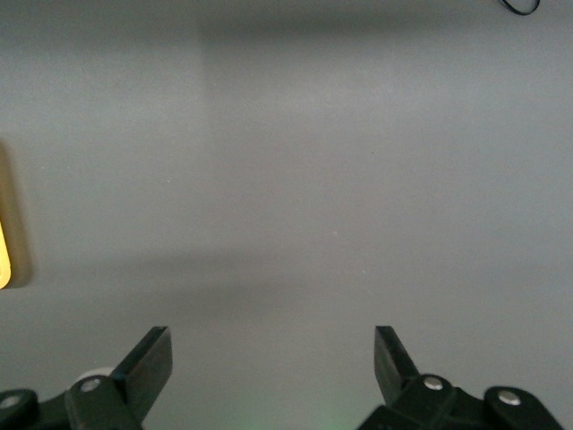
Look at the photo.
how far the spot at pixel [252, 66] from the spot at pixel [115, 217]
Use mm. Answer: About 338 millimetres
how far the spot at pixel [219, 184] from the spot at pixel [61, 100]
Use mm. Answer: About 284 millimetres
how far the spot at pixel [486, 119] from the spot at pixel [433, 129]
Use mm. Answer: About 88 millimetres
How far does the camera sit from the spot at pixel [252, 66], in mm? Answer: About 543 millimetres
Can you tell if the spot at pixel [433, 129] is closer to the camera than the spot at pixel [162, 337]? (yes/no) Answer: No
What's the camera depth reading for the spot at pixel [115, 217], in mm? Answer: About 586 millimetres
quick q: the spot at pixel [219, 184] under 320 millimetres from the cam? (yes/no) Answer: No
Please report the distance between the lens and the spot at pixel [61, 100]. Use mm. Answer: About 550 millimetres
